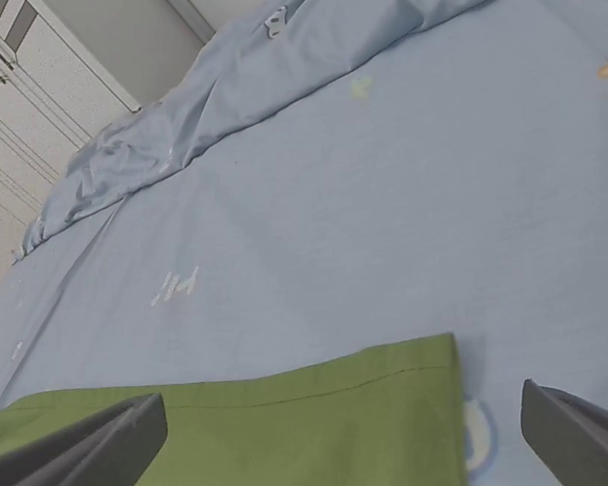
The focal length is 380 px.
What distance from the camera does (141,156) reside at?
575 millimetres

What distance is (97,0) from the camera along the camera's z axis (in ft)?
3.540

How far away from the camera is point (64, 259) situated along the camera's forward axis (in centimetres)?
62.4

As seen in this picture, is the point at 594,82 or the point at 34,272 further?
the point at 34,272

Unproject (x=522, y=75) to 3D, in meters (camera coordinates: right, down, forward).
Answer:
(0.133, -0.101, 0.199)

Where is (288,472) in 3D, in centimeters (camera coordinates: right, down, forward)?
(-0.7, 8.8, 13.7)

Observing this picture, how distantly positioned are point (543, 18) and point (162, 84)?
51.54 inches

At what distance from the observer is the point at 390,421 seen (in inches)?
5.04

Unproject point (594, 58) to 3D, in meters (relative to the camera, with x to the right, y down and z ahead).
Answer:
(0.165, -0.103, 0.168)

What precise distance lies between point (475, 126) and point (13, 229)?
8.994 feet

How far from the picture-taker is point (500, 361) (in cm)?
12.1

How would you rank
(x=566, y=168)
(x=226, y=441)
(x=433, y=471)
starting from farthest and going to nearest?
(x=226, y=441), (x=566, y=168), (x=433, y=471)

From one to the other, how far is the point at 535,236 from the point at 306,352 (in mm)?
113

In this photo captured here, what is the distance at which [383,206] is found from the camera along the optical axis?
0.208 m

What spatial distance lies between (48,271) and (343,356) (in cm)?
70.4

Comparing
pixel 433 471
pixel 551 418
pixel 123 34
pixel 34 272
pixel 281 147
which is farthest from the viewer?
pixel 123 34

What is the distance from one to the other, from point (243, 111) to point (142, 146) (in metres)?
0.232

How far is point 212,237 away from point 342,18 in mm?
258

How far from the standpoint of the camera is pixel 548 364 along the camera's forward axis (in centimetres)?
10.9

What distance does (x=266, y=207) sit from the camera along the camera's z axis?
0.947ft

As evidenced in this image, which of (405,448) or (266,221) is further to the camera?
(266,221)

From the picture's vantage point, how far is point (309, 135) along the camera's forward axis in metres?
0.325

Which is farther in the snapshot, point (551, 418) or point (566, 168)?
point (566, 168)
